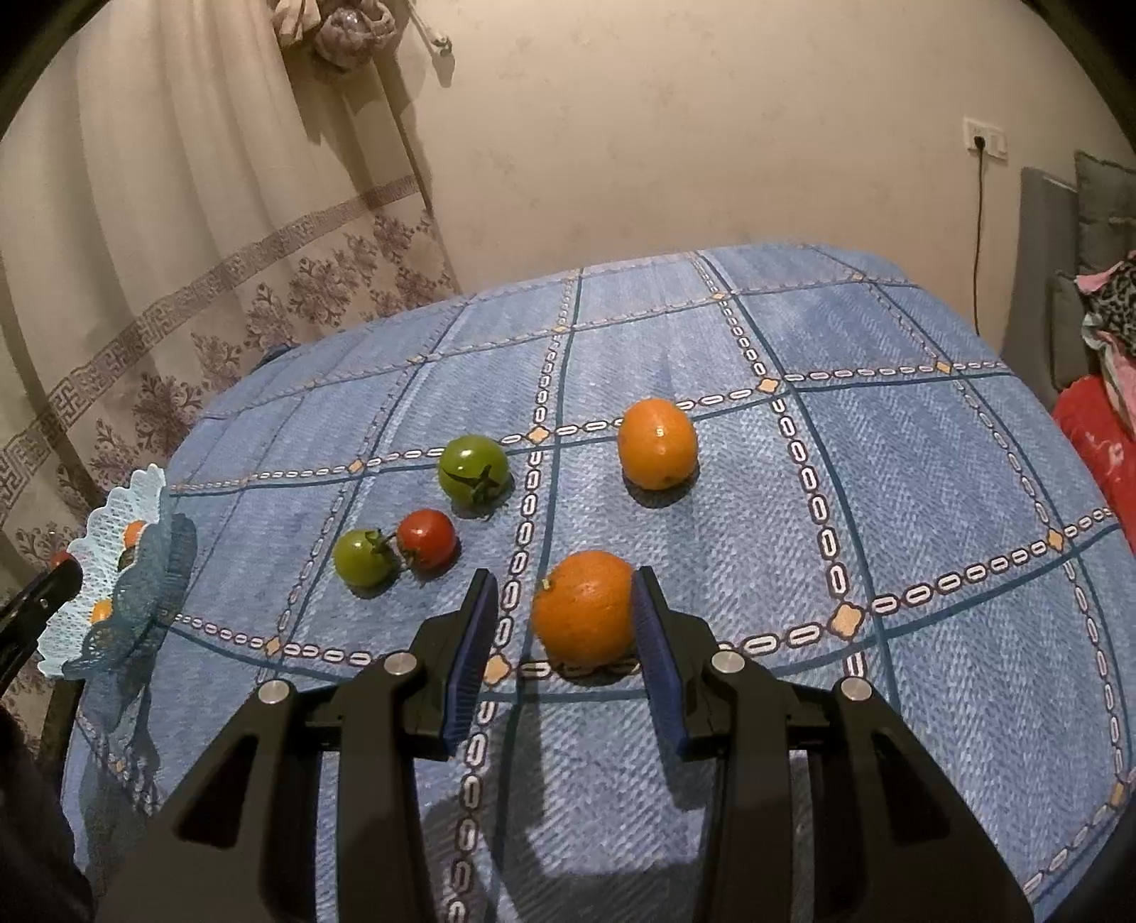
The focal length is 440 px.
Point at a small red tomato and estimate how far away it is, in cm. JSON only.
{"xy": [427, 539], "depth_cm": 17.7}
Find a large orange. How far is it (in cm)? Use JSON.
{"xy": [581, 607], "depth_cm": 12.3}
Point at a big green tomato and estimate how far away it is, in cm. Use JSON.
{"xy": [364, 559], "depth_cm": 17.6}
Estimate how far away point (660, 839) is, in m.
0.090
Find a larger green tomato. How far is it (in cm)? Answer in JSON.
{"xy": [471, 466], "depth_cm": 19.4}
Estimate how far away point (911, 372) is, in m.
0.186
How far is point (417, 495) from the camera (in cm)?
22.7
